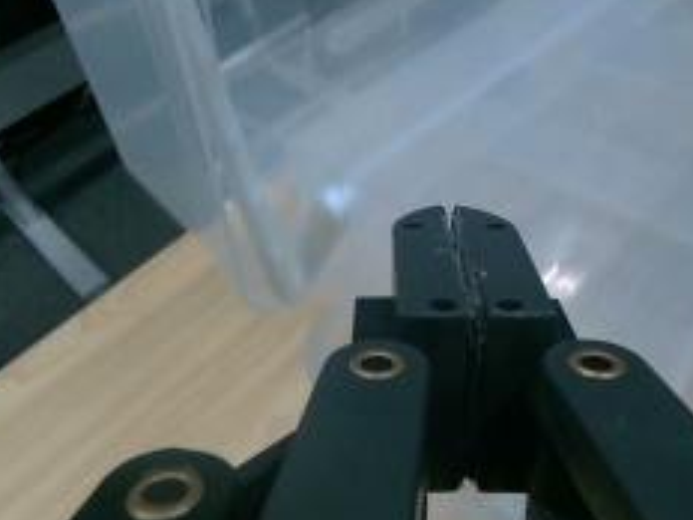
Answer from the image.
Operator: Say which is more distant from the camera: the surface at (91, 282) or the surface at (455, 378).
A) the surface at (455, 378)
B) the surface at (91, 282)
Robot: B
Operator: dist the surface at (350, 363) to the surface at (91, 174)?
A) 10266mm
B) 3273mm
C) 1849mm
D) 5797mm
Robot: C
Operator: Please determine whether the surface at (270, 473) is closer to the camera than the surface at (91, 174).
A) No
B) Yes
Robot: B
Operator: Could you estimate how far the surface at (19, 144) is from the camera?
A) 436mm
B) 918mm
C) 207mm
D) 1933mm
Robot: D
